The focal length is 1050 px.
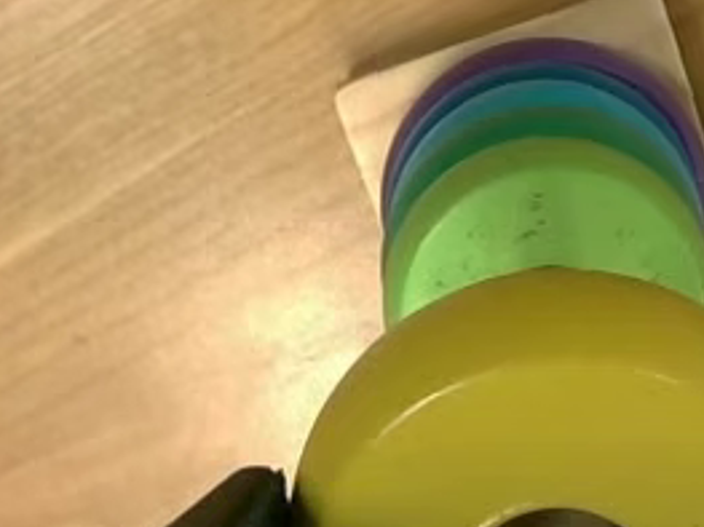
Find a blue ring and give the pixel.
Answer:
(544, 89)

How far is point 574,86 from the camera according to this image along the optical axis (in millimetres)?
200

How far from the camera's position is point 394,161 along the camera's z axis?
0.782 feet

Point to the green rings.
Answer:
(550,218)

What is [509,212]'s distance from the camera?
15.7 cm

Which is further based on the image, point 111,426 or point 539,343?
point 111,426

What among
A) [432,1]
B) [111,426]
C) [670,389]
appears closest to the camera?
[670,389]

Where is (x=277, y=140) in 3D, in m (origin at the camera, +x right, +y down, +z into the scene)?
(-0.019, -0.033, 0.283)

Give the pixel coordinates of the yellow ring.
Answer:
(683,397)

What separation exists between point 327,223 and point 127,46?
2.70 inches

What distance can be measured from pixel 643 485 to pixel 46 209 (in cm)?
24.0

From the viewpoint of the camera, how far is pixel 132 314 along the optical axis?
0.988 feet

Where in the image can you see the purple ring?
(697,169)

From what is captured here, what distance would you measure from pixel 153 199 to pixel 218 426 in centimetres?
6.6

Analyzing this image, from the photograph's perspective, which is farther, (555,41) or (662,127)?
(555,41)

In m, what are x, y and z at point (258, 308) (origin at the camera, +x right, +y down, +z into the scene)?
(-0.024, 0.012, 0.295)

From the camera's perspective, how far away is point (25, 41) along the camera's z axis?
286 mm

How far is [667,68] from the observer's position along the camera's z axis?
24.3cm

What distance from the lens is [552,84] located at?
0.665 feet

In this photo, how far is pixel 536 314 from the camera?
0.284ft

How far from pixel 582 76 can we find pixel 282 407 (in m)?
0.13
